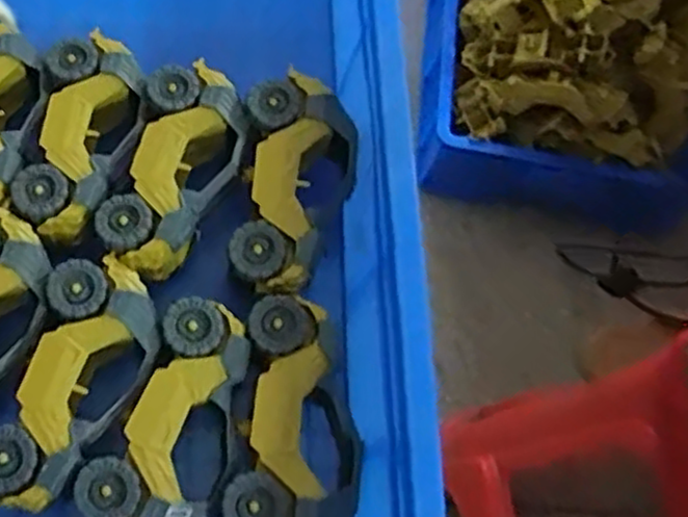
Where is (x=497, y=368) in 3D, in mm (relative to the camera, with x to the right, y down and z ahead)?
(195, 151, 1090)

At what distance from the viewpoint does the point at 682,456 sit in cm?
59.0

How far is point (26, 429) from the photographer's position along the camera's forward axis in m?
0.409

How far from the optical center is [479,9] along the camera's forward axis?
1.109 meters

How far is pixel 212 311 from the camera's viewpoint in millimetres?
458

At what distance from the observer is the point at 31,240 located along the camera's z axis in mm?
450

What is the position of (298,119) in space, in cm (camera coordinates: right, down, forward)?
(-3.5, -9.6, 51.9)

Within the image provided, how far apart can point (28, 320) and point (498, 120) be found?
0.754 meters

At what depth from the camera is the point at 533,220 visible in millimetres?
1122

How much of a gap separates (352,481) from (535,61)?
2.347 ft

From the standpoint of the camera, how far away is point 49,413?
16.42 inches

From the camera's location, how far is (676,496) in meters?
0.604

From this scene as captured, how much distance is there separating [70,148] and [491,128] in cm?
68.9

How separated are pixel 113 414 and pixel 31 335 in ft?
0.235

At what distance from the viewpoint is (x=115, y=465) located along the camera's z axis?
16.27 inches

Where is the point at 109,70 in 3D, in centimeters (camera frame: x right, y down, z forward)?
(-17.0, -13.6, 51.1)

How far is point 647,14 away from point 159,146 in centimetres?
77.7
